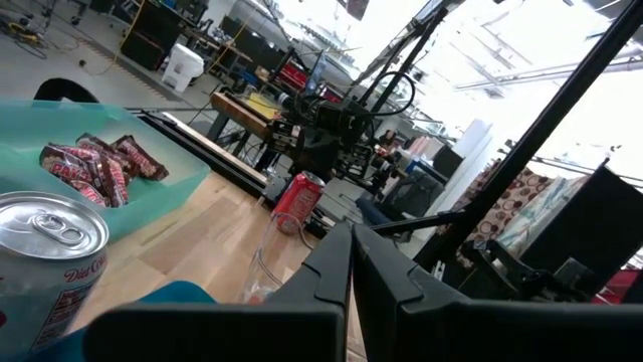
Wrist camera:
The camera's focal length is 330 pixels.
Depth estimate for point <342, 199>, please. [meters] Around 4.212 m
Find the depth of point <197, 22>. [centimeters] Around 517.2 cm
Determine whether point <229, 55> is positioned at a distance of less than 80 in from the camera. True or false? False
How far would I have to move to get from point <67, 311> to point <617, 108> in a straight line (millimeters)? Around 4603 mm
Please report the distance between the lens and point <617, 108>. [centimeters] Around 336.2 cm
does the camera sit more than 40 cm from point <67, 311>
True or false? False
